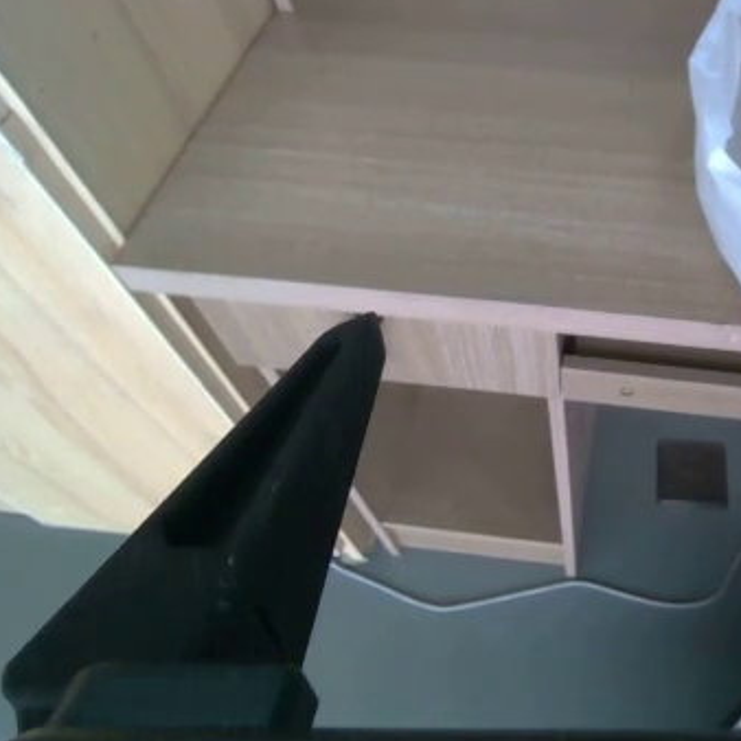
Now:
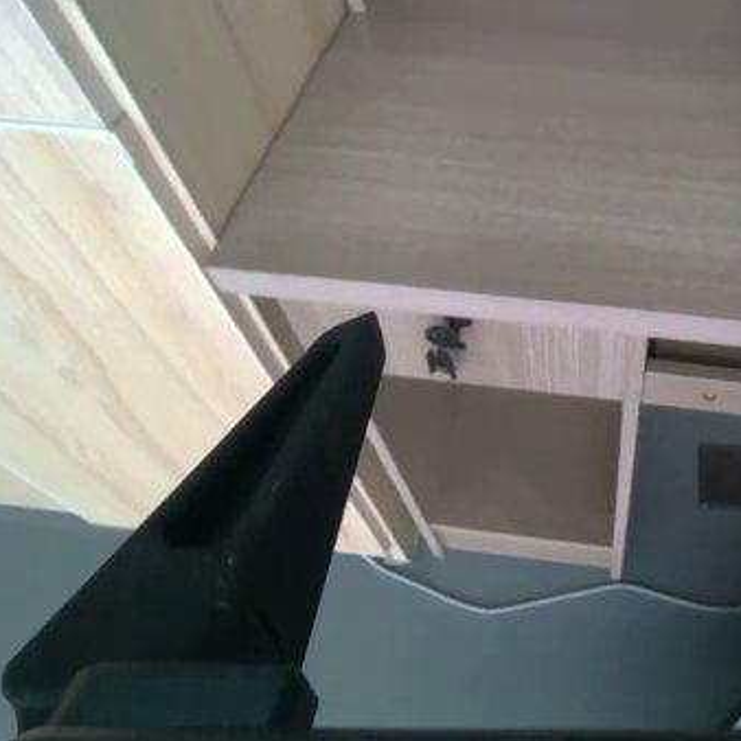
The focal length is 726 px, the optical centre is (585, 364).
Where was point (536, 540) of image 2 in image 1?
[487, 538]
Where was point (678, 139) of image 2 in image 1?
[593, 135]
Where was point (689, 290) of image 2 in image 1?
[590, 285]
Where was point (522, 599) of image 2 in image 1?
[477, 597]
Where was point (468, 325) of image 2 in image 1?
[380, 322]
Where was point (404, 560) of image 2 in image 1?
[360, 558]
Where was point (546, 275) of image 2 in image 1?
[449, 271]
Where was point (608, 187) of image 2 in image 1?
[519, 183]
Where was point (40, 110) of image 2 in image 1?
out of view
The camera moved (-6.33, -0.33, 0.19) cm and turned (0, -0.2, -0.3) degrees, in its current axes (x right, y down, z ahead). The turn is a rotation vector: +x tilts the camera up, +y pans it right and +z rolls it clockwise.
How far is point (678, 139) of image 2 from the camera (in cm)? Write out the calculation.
In image 1: (593, 135)
Lens distortion: small
Without the rotation = (593, 135) rotated by (0, 0.2, 0.3) degrees = (597, 135)
Shift in x = 597 - 678 = -81 px
Pixels from centre = 597 - 585 = 12 px
Depth = (focal length * move right - pixels from centre * move ahead) / shift = (726 * (-6.33) - 12 * 0.19) / (-81) = (-4595.58 - 2.28) / (-81) = -4597.86 / (-81) = 56.8 cm
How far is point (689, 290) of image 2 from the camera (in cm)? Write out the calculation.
In image 1: (590, 285)
Lens distortion: small
Without the rotation = (590, 285) rotated by (0, 0.2, 0.3) degrees = (593, 285)
Shift in x = 593 - 689 = -96 px
Pixels from centre = 593 - 585 = 8 px
Depth = (focal length * move right - pixels from centre * move ahead) / shift = (726 * (-6.33) - 8 * 0.19) / (-96) = (-4595.58 - 1.52) / (-96) = -4597.1 / (-96) = 47.9 cm
